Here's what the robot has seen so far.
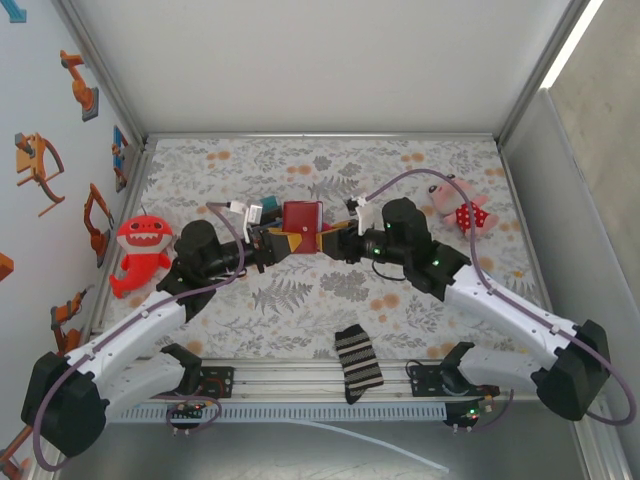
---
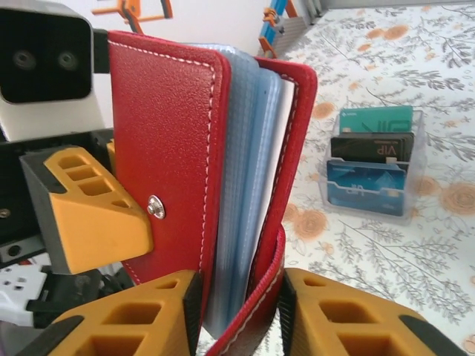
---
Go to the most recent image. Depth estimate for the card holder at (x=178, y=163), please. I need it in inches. 3.3 in
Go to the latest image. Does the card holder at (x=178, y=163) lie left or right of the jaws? Left
